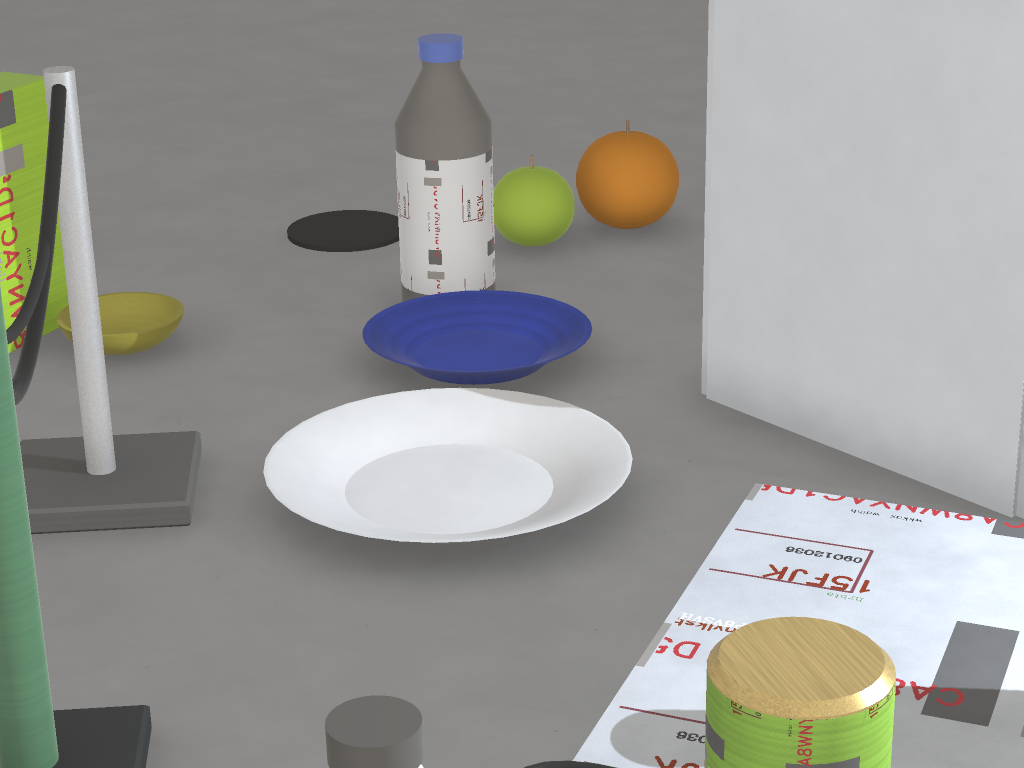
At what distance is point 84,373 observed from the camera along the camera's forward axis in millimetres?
1085

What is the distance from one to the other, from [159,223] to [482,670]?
0.740 metres

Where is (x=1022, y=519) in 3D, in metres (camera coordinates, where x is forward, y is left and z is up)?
(1.070, -0.273, -0.072)

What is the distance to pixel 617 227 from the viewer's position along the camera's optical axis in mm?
1531

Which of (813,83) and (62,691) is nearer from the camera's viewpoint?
(62,691)

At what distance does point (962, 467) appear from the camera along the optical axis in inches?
42.87

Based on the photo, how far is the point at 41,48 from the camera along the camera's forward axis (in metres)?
2.151

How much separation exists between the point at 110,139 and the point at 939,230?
3.161ft

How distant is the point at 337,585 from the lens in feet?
3.331

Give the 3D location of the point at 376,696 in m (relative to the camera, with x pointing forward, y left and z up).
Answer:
(0.630, 0.043, -0.098)

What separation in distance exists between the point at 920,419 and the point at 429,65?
0.426m

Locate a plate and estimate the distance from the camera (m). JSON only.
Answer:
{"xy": [477, 334], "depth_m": 1.327}

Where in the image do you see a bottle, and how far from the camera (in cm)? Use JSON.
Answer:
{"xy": [444, 177], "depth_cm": 133.3}

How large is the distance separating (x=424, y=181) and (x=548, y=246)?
7.55 inches

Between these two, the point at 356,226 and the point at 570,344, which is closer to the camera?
the point at 570,344

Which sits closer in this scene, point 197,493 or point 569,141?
point 197,493

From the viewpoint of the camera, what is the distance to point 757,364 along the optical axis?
1.189 metres

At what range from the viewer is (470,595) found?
1003mm

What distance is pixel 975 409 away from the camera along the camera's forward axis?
1071 millimetres
